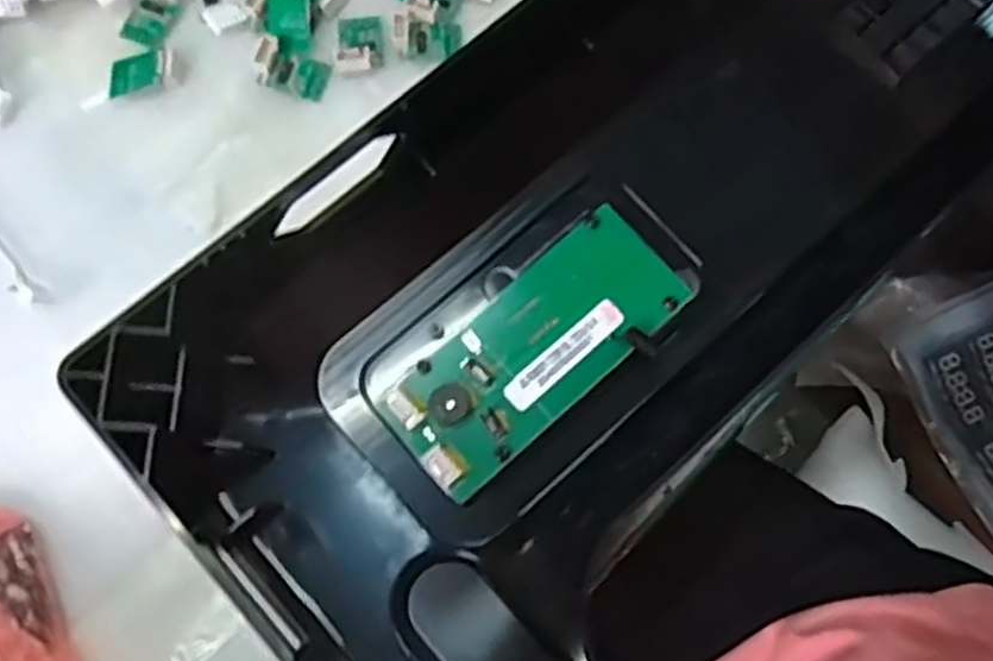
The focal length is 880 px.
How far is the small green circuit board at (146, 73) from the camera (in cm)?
34.3
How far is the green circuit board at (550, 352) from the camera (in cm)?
30.8
